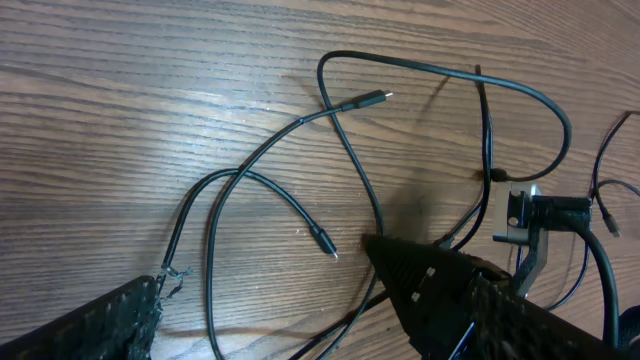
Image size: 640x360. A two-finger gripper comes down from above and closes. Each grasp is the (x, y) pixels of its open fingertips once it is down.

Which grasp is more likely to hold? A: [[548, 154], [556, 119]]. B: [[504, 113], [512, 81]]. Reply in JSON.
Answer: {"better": "B", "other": "off_balance"}

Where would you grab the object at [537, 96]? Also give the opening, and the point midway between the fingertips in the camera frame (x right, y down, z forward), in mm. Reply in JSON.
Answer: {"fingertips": [[497, 117], [515, 75]], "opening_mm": 54, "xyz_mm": [196, -89, 342]}

